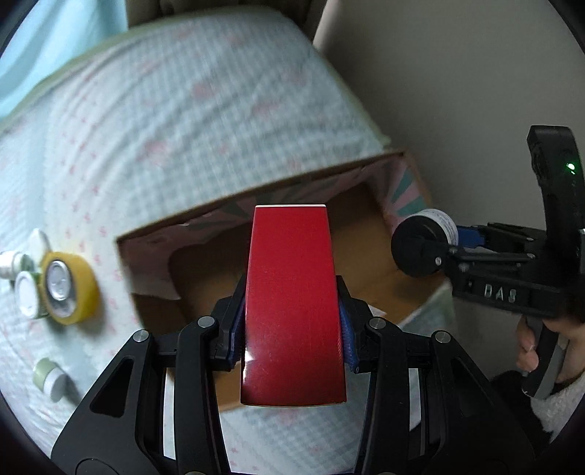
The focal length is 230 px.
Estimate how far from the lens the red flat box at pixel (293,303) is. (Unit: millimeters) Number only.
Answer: 89
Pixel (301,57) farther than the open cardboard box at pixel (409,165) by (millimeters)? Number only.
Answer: 121
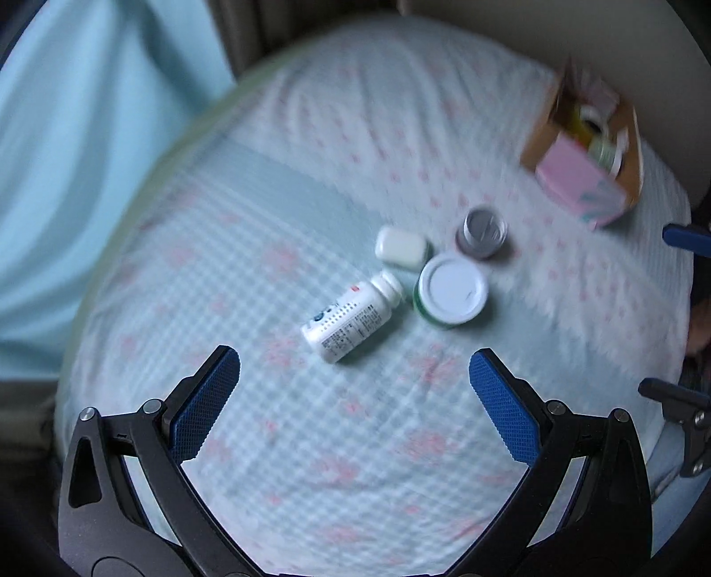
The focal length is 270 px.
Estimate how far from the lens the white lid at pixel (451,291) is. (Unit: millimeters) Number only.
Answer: 247
